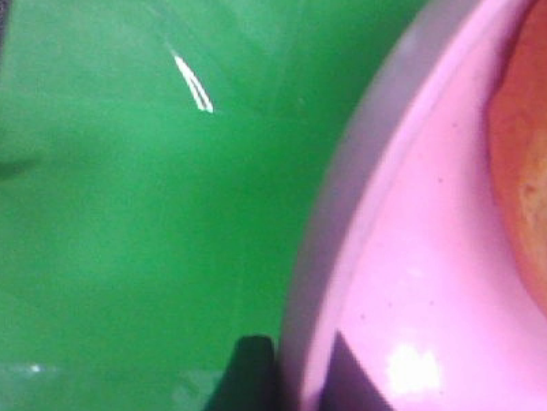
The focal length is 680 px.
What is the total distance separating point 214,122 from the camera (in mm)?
202

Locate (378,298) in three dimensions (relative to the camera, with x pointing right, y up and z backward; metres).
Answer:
(0.019, -0.016, -0.120)

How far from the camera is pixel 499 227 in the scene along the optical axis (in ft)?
0.42

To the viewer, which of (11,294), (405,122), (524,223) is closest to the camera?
(405,122)

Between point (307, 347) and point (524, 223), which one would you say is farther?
point (524, 223)

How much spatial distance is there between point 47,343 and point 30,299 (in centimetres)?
1.5

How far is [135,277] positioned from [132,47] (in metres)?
0.07

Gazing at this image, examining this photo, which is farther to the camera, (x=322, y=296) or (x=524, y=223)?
(x=524, y=223)

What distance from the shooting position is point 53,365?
0.20 meters

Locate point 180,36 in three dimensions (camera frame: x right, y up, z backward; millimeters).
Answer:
(-26, 47, -191)

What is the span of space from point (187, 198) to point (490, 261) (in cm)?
10.1

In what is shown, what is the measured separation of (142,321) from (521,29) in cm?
14.1

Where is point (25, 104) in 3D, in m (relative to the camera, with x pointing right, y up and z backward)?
(-0.065, 0.027, -0.181)

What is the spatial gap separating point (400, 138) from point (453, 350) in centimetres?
6.2

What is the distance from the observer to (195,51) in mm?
194

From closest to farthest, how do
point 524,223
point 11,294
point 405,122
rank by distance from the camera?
point 405,122
point 524,223
point 11,294

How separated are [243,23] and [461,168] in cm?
9.8

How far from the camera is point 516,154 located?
116mm

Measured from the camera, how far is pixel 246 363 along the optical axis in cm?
10.1

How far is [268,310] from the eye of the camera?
8.79 inches

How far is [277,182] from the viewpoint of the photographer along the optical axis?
0.21m

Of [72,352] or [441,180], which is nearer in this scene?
[441,180]

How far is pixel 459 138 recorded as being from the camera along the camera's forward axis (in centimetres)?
11.9
